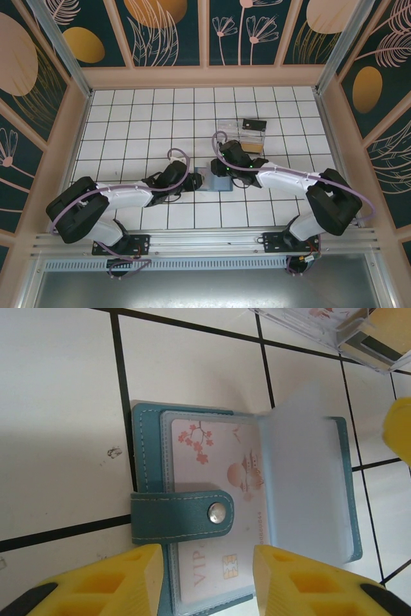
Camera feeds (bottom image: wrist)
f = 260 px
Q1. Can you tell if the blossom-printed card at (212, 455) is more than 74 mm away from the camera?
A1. Yes

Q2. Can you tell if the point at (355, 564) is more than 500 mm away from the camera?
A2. No

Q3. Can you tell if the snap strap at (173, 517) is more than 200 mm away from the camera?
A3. No

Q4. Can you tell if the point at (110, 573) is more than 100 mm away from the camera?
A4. No

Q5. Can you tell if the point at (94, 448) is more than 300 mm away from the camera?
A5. No

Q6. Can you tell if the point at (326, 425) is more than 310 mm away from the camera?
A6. No

